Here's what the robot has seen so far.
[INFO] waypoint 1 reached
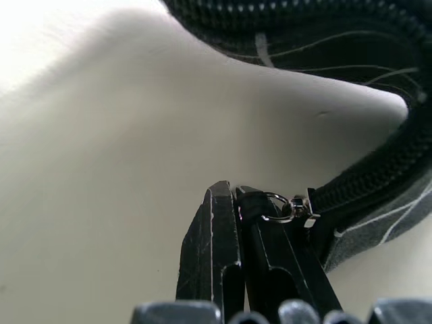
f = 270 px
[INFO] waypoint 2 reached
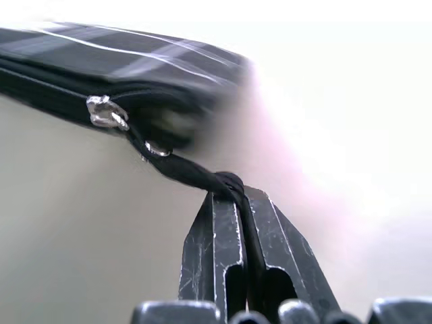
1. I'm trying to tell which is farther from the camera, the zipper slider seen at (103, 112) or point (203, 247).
The zipper slider seen at (103, 112)
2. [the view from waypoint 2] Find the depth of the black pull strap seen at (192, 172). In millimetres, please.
About 81 millimeters
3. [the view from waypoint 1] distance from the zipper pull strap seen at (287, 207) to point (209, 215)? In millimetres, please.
About 21 millimeters
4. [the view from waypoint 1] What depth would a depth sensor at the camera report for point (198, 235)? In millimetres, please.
About 67 millimeters
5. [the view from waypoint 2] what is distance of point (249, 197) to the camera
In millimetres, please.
About 75 millimeters
